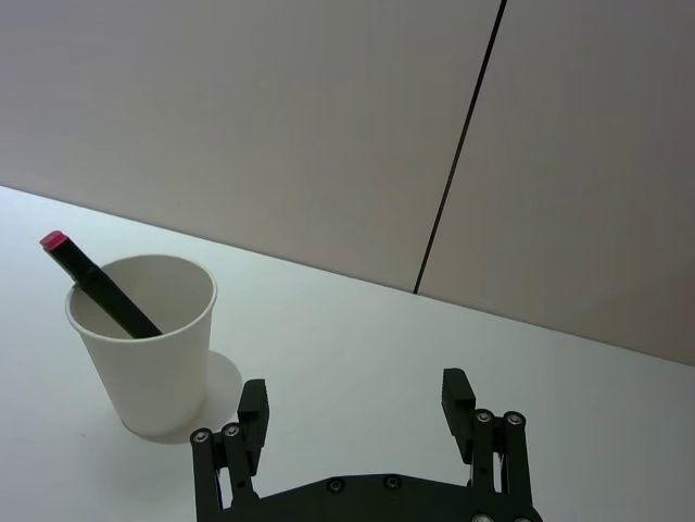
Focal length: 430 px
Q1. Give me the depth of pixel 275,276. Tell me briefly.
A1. Roughly 496 millimeters from the viewpoint.

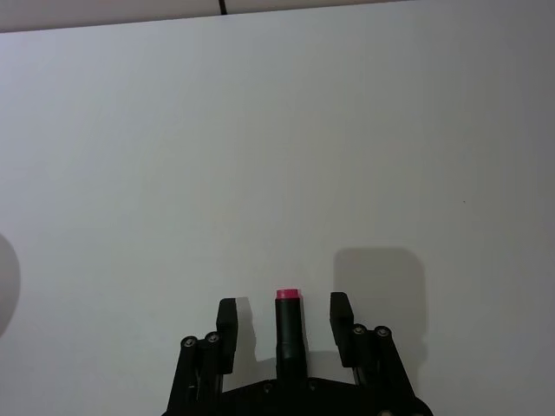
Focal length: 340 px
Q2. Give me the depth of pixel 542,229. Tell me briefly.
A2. Roughly 222 millimeters from the viewpoint.

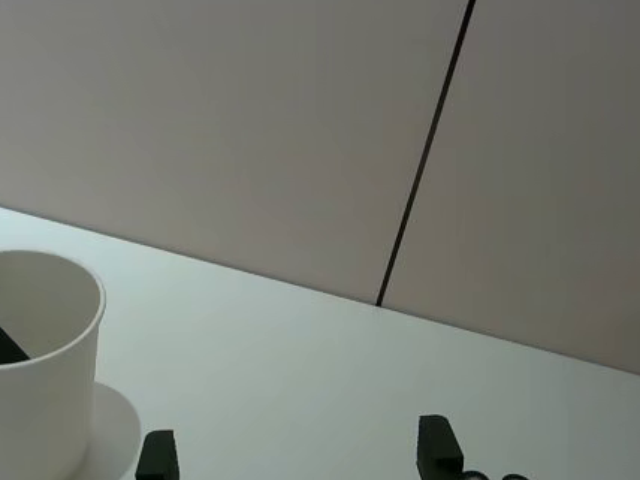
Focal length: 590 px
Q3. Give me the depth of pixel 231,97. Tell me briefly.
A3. Roughly 436 millimeters from the viewpoint.

